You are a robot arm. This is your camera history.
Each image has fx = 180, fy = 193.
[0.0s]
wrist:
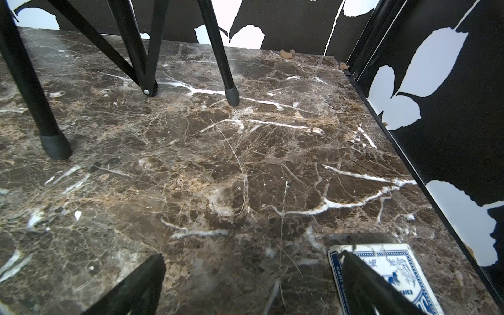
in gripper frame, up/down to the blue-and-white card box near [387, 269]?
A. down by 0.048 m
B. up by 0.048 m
A. down by 0.048 m

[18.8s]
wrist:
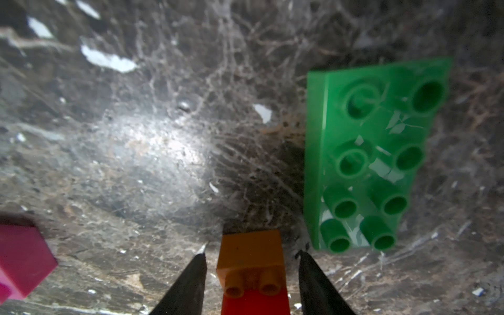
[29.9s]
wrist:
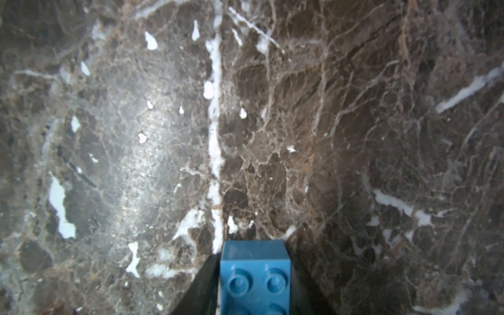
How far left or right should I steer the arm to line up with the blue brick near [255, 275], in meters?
Right by 0.002 m

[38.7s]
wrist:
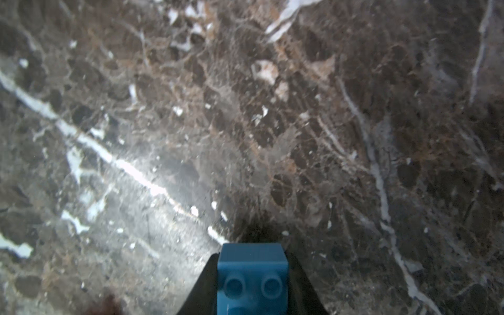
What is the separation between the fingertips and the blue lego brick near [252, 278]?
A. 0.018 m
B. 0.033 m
A. 0.018 m

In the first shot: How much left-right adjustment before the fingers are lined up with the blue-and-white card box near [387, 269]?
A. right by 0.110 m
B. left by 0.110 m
A. right by 0.110 m

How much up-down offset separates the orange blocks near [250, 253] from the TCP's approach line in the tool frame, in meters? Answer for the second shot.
Up by 0.013 m

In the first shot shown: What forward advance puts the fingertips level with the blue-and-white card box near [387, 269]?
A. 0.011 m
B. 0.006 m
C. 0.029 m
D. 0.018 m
C. 0.029 m

